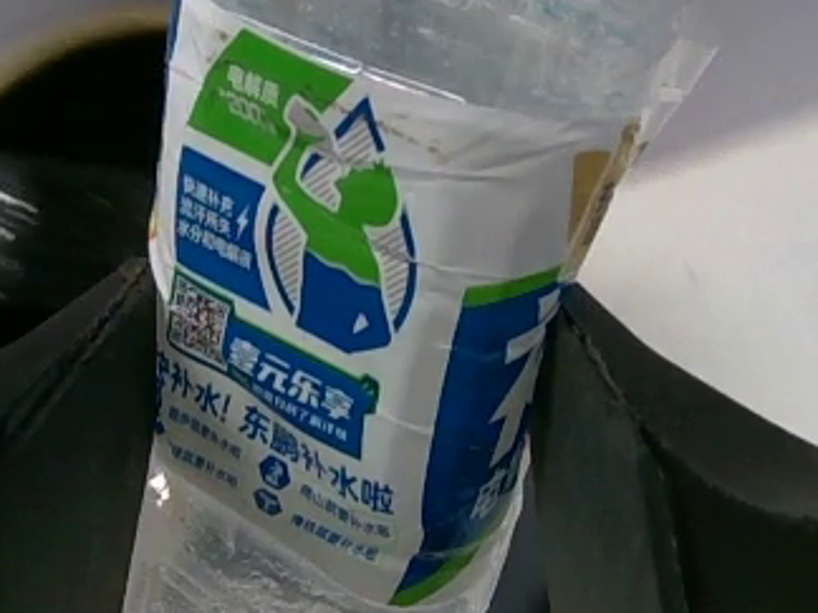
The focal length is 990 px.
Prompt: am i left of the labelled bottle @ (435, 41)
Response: yes

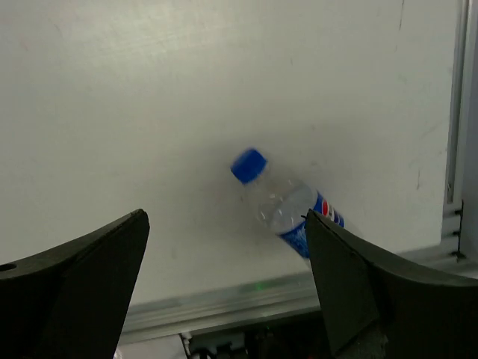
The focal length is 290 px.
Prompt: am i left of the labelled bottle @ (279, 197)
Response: yes

